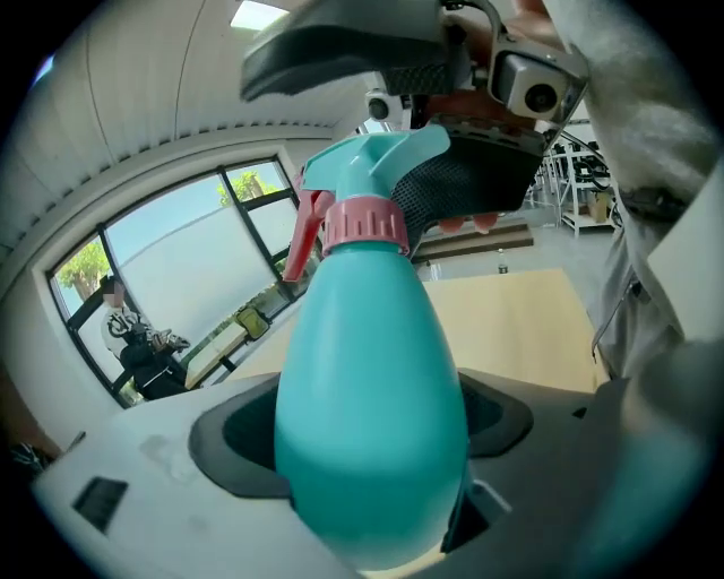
Can you tell me whether the spot at pixel [231, 366] or the spot at pixel [510, 221] is closer to the camera? Tell me briefly.
=> Looks like the spot at pixel [231, 366].
If I'm looking through this camera, how far away is the spot at pixel [291, 230]? Tell me briefly.
=> 8.2 feet from the camera.
Work out how far the spot at pixel [322, 131] is from the camera's viewpoint. Tell me briefly.
=> Around 8.1 feet.
What's the distance to the spot at pixel [276, 295] from the camera position? Tell me briefly.
=> Somewhere near 7.7 feet.
Looking at this photo, what's the depth of the spot at pixel [261, 238]? Tell me briefly.
=> It's 7.0 feet away.
What's the range from the camera to the spot at pixel [232, 282]? Tell me briefly.
=> Approximately 6.2 feet.
